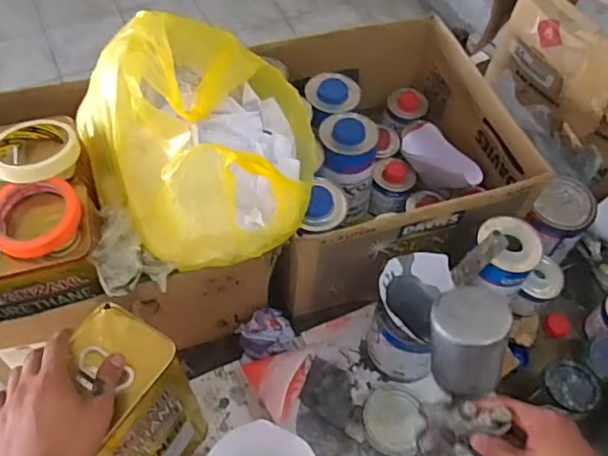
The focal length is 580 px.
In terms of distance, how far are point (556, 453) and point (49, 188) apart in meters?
0.596

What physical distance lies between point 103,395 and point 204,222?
0.661ft

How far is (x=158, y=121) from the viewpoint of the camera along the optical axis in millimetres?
689

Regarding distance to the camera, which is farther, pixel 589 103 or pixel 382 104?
pixel 382 104

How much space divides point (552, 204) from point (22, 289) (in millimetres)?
736

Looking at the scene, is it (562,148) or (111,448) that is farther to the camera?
(562,148)

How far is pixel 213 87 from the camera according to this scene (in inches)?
27.70

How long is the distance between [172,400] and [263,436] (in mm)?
107

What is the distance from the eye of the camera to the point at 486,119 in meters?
0.921

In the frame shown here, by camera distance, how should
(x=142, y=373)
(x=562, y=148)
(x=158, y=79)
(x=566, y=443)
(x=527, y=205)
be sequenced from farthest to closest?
1. (x=562, y=148)
2. (x=527, y=205)
3. (x=158, y=79)
4. (x=142, y=373)
5. (x=566, y=443)

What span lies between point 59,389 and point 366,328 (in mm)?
474

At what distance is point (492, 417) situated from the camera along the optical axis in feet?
1.868

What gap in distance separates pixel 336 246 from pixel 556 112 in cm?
47.2

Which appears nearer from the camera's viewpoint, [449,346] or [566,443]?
[566,443]

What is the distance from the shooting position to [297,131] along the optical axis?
2.387 feet

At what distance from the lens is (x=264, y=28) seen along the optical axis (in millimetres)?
2394

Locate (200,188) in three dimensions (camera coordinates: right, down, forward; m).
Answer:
(-0.110, -0.042, 0.614)

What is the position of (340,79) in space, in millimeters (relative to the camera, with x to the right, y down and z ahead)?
(55, -225, 886)

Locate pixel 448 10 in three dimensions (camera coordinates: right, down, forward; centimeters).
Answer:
(60.4, -91.3, 245.8)

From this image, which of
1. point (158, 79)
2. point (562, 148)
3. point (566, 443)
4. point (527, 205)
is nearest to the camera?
point (566, 443)

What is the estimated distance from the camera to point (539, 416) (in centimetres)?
54.5

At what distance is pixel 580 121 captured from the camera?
919 millimetres

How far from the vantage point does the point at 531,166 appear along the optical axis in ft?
2.803
